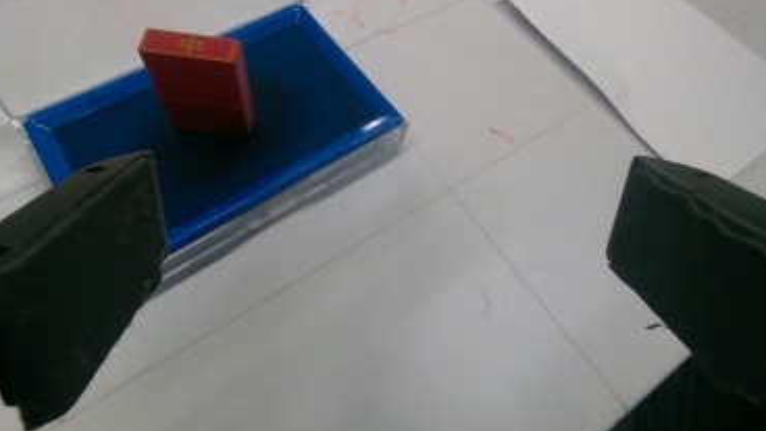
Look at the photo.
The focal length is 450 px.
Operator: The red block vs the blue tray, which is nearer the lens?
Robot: The red block.
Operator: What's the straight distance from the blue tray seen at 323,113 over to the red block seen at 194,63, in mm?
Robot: 59 millimetres.
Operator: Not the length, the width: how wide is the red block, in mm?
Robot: 33 millimetres.
